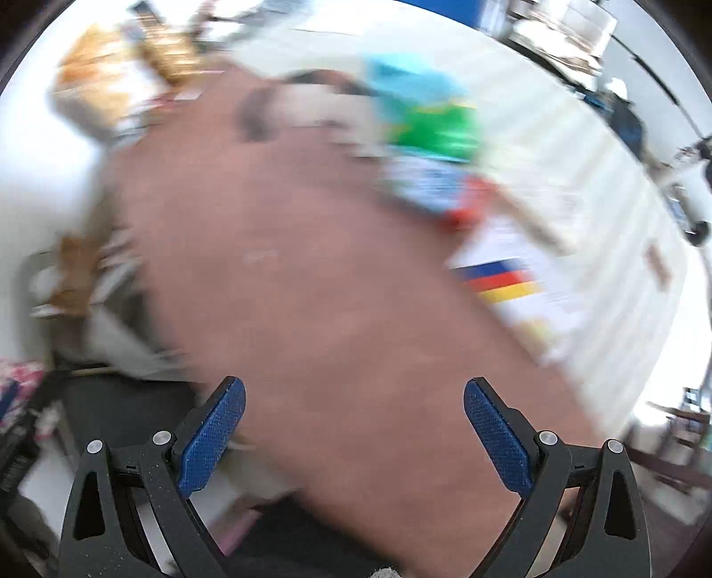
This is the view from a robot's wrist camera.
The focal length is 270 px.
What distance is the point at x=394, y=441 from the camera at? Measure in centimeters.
Maybe 22.3 centimeters.

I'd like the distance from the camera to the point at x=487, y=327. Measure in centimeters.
Close to 22.4 centimeters.

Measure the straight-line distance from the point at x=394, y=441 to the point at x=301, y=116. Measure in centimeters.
I'd say 36.3 centimeters.

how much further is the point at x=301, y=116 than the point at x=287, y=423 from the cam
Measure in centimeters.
Looks like 3.7 centimeters.

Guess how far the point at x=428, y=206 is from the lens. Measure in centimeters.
Looks like 21.1 centimeters.

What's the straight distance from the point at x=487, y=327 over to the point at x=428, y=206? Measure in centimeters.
roughly 11.7 centimeters

